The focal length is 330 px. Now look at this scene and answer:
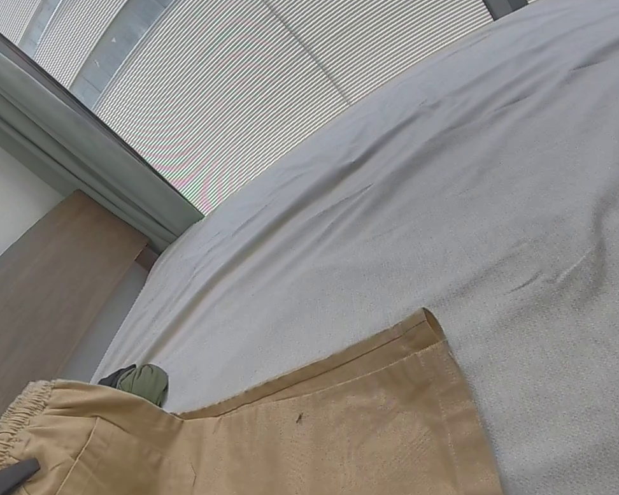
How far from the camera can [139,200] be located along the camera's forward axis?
1266 millimetres

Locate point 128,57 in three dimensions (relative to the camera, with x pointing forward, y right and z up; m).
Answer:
(1.114, -0.641, 0.754)

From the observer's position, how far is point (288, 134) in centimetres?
126.0

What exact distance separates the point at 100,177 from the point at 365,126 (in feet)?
3.422

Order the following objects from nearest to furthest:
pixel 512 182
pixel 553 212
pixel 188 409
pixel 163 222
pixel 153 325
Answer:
pixel 553 212 < pixel 512 182 < pixel 188 409 < pixel 153 325 < pixel 163 222

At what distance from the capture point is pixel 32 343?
76.9cm

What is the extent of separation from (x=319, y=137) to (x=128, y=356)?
2.582 ft

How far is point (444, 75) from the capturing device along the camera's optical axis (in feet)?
2.310

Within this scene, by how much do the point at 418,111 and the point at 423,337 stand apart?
1.732ft

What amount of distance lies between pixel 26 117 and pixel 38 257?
0.584 metres

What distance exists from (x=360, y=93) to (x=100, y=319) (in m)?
1.222

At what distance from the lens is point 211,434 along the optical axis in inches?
11.05

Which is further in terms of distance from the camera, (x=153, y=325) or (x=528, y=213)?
(x=153, y=325)

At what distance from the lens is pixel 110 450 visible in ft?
0.696

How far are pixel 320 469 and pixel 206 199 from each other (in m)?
1.324

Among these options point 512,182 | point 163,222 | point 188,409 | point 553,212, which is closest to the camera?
point 553,212

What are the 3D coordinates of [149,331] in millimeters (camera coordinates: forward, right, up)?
(709, -380, -185)

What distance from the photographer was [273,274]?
1.578ft

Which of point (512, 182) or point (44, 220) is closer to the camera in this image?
point (512, 182)

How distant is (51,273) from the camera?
3.120ft

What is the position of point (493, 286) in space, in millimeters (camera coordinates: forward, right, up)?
(230, 136, -22)

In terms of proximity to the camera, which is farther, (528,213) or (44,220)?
(44,220)

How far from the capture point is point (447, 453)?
158 millimetres
